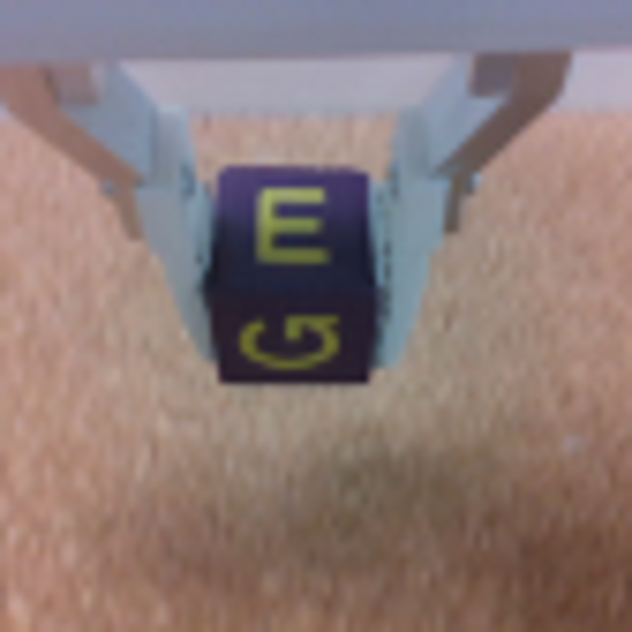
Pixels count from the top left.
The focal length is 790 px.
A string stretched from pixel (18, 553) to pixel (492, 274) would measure 194mm.
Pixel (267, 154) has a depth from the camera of 358mm.
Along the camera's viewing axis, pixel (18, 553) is 225mm out.
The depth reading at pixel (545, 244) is 326mm.
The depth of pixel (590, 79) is 385mm.
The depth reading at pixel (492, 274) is 312mm.
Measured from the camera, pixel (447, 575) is 226mm away.
